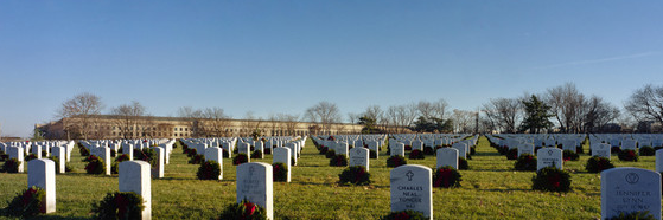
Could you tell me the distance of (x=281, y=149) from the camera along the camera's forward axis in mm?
13113

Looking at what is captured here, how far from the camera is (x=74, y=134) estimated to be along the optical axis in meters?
59.0

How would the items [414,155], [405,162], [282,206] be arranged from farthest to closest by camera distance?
[414,155]
[405,162]
[282,206]

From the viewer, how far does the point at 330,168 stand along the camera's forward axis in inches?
664

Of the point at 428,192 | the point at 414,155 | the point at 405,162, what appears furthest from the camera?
the point at 414,155

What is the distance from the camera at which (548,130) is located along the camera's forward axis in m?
65.5

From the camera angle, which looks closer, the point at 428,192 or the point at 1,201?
the point at 428,192

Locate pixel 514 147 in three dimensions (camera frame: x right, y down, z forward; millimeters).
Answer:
(10593, 2166, 21591)

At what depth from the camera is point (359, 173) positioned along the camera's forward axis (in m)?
11.6

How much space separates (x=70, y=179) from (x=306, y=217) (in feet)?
33.3

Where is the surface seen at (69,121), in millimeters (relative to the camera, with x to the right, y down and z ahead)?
(-33269, 1428, 53354)

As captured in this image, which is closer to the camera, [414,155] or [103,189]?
[103,189]

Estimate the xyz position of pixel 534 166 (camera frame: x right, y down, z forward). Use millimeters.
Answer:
(7885, 2190, 14415)

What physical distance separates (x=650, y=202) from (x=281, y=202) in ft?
21.3

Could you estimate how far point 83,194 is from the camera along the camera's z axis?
398 inches

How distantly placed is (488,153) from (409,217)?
21676mm

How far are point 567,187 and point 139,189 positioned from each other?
9.63m

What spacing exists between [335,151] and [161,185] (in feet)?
35.8

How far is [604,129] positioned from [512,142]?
60.7 metres

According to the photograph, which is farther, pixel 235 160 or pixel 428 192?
pixel 235 160

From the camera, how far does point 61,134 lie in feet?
242

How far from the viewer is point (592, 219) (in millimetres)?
6298

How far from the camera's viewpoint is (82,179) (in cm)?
1357
